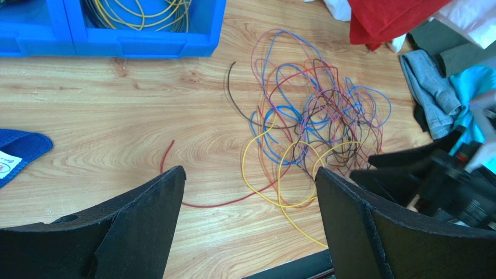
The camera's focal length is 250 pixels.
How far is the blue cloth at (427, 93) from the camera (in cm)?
62.5
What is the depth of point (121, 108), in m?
0.299
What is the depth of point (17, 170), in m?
0.239
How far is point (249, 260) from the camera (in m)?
0.335
